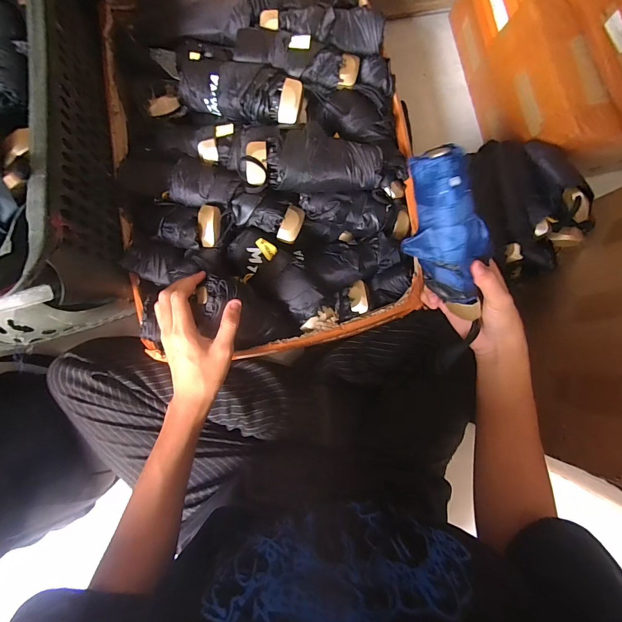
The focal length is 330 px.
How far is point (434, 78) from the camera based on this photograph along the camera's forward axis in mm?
679

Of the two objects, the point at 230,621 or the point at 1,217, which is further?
the point at 1,217

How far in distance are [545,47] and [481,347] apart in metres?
0.483

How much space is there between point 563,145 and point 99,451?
2.725ft

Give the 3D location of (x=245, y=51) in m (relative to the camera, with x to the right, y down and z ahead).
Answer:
(-0.087, -0.347, 0.441)

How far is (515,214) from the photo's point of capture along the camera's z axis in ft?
1.552

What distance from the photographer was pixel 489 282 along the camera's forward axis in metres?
0.317

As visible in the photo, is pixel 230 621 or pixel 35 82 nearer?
pixel 230 621

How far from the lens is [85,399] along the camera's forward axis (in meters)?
0.462

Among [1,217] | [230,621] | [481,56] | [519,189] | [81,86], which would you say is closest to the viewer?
[230,621]

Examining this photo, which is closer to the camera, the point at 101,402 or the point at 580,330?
the point at 580,330

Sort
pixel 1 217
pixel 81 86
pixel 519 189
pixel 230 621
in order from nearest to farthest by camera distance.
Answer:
pixel 230 621
pixel 1 217
pixel 81 86
pixel 519 189

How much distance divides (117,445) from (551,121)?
0.797 meters

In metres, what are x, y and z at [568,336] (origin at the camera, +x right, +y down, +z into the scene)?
(0.335, 0.033, 0.430)

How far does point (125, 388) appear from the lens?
46.8 cm

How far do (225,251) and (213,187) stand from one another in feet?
0.267

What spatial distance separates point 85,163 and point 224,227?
0.589 ft

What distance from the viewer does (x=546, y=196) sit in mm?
469

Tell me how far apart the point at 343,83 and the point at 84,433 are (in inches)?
24.19

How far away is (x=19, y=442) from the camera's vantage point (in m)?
0.448

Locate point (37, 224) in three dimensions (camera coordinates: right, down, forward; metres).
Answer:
(-0.251, -0.079, 0.303)

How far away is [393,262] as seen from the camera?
476mm

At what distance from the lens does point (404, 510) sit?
45.3cm
